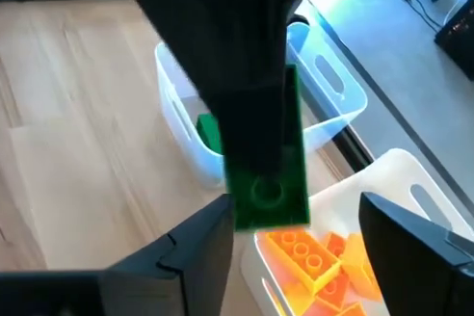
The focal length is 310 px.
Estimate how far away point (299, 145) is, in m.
0.119
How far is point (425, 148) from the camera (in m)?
1.736
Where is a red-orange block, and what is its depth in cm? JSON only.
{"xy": [332, 295], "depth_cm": 27.3}
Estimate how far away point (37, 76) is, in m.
0.321
